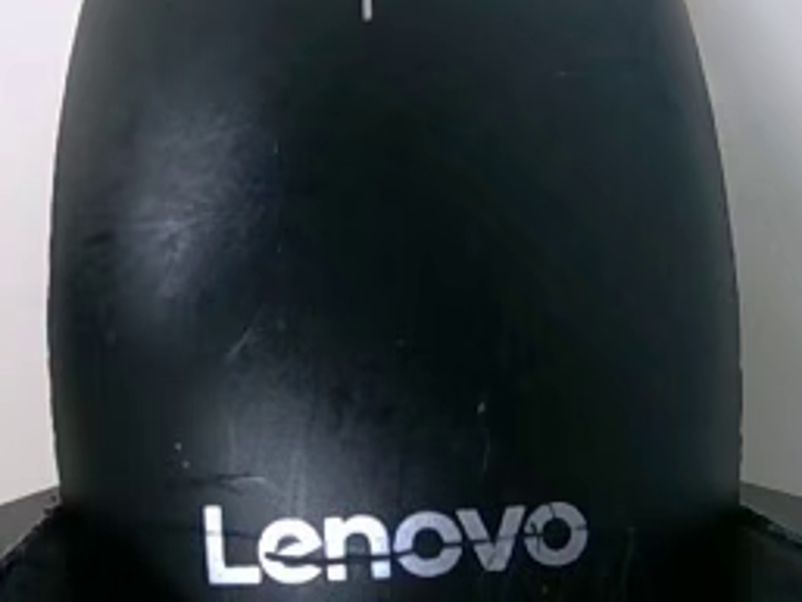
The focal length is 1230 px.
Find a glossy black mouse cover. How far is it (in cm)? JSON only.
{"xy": [394, 279], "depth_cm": 8.2}
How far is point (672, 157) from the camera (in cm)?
9.2
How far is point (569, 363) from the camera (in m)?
0.082
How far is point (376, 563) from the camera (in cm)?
7.9
